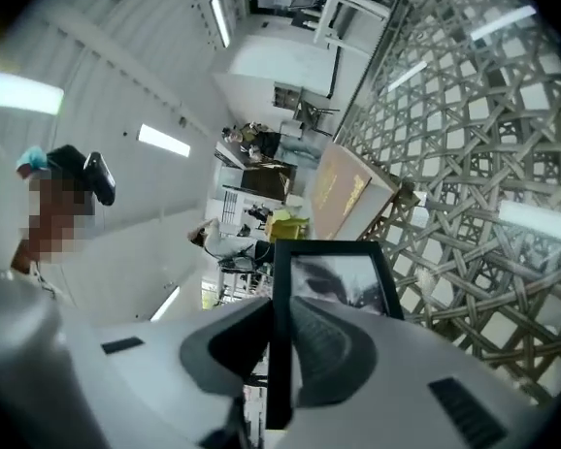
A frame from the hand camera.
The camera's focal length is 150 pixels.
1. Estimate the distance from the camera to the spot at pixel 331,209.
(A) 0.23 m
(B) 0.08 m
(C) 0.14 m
A
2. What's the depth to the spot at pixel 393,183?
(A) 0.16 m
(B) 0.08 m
A
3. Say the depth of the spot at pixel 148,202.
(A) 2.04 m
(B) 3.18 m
A
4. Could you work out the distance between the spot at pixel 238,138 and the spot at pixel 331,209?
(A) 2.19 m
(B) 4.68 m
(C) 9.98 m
A
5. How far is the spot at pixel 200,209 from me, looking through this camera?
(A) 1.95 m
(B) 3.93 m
B
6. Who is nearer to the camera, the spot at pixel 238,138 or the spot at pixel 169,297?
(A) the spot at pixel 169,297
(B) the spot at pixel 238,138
B
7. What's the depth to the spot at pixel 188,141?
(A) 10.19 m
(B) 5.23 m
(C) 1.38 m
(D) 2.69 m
D
